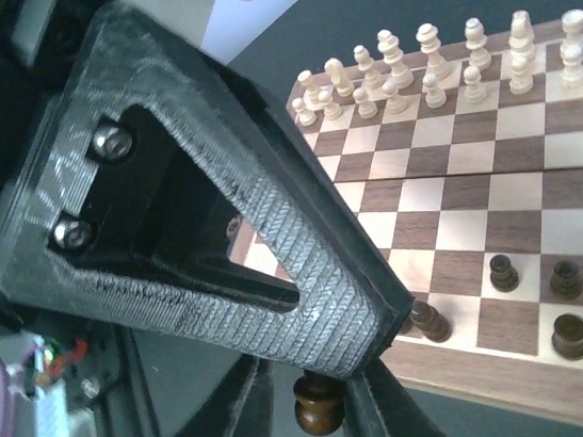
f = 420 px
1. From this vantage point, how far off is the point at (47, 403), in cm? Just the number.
42.3
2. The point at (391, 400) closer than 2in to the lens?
No.
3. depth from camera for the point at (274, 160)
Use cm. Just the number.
8.2
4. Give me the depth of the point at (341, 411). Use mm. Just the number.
88
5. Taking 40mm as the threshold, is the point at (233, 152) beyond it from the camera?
Yes.
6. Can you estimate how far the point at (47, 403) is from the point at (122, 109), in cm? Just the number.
45.5
